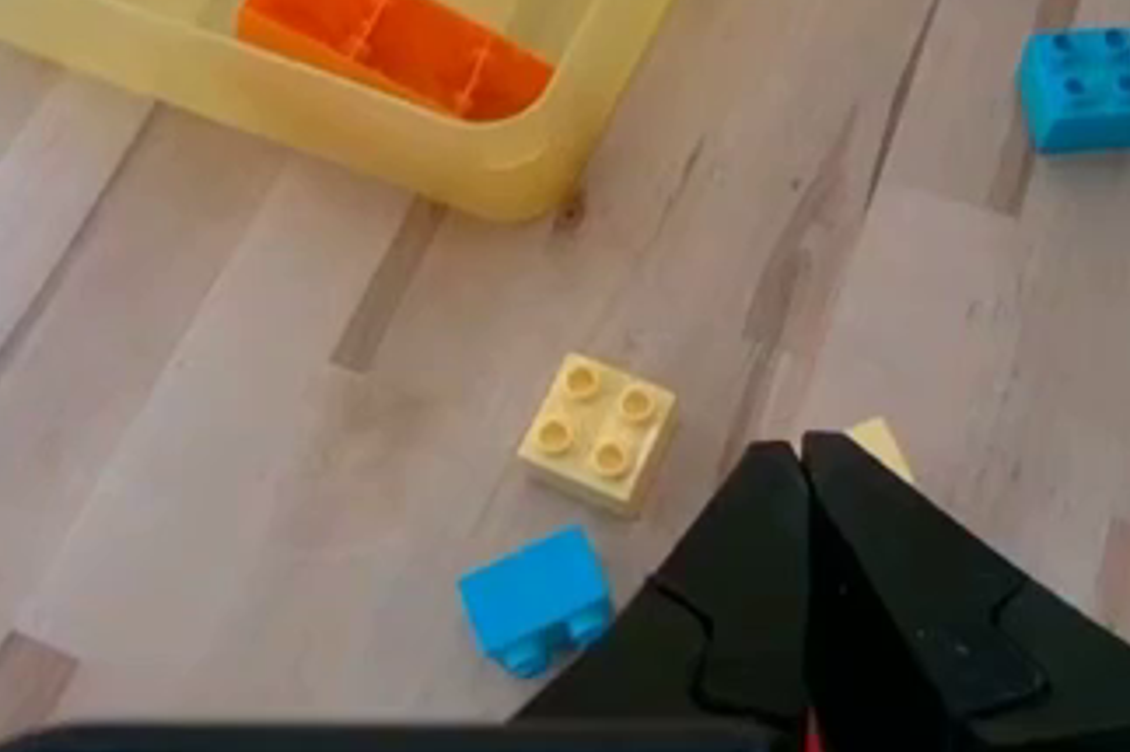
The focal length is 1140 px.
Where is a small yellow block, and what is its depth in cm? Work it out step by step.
Position in the image: (596, 435)
Edges: (572, 496), (622, 372)
Size in pixels = √((622 - 572)² + (496 - 372)²) = 134 px
True size ≈ 3.4 cm
Distance from the camera = focal length · true size / size in pixels = 1140 · 3.4 / 134 = 28.9 cm
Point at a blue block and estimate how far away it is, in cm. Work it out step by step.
Position in the image: (533, 599)
Edges: (480, 635), (603, 577)
Size in pixels = √((603 - 480)² + (635 - 577)²) = 136 px
True size ≈ 3.1 cm
Distance from the camera = focal length · true size / size in pixels = 1140 · 3.1 / 136 = 26.0 cm
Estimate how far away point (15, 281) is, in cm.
33.8
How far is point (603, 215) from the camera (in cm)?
34.4
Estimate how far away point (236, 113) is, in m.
0.345
